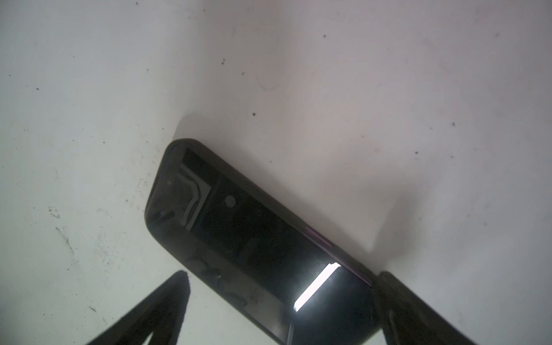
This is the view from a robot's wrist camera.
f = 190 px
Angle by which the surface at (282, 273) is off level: 1 deg
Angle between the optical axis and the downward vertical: 23 deg
